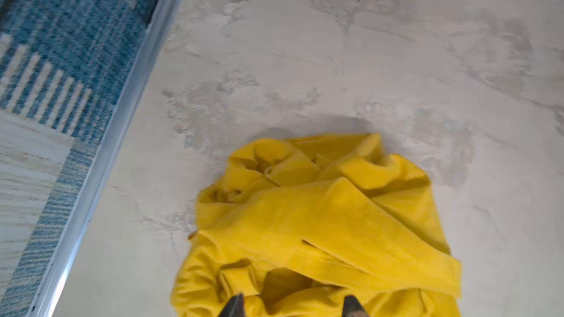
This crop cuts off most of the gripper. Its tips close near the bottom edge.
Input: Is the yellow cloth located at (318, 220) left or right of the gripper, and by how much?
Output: From here, 2.1 cm to the right.
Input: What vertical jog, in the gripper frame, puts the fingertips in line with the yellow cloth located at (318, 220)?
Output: Go 2.4 cm down.
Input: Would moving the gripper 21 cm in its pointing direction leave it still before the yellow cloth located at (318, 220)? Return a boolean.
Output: false
